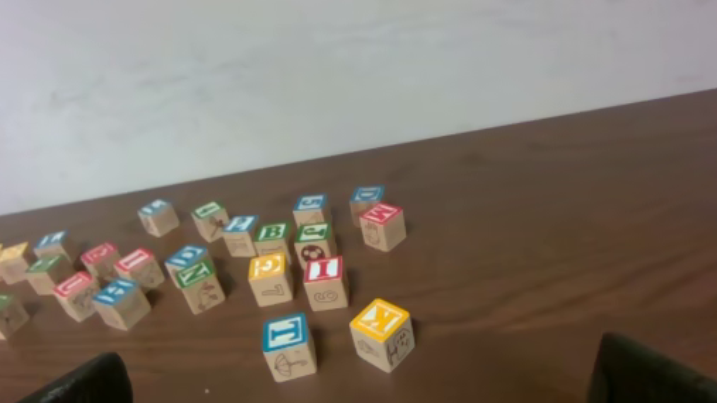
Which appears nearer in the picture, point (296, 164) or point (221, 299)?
point (221, 299)

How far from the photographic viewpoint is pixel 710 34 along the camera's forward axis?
1.794 feet

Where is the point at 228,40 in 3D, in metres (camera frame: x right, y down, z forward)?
(-0.157, -0.194, 0.554)

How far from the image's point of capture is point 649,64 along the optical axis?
0.565 m

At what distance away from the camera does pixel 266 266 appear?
0.376 metres

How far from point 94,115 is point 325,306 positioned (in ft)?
1.476

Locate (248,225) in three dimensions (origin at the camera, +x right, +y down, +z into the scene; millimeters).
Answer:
(-107, 23, 440)

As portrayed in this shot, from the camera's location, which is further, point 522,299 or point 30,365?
point 30,365

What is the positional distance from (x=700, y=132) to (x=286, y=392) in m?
0.500

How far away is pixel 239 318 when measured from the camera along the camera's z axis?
14.60 inches

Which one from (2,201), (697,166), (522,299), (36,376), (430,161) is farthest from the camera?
(2,201)

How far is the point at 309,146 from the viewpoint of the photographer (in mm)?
621

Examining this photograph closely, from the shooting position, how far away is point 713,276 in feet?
1.045

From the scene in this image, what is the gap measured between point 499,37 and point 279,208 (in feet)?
1.075

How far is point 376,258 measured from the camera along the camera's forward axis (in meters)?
0.408

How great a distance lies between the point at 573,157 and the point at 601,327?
250 millimetres

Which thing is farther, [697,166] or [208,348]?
[697,166]

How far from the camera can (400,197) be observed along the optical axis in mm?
494

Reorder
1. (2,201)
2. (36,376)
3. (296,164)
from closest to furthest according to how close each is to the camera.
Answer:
(36,376) < (296,164) < (2,201)

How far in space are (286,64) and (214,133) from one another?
0.452 feet

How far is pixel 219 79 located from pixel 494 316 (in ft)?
1.437

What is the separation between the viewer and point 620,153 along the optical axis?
0.486 metres

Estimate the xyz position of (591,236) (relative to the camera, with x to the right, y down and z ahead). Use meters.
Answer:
(0.192, 0.029, 0.379)
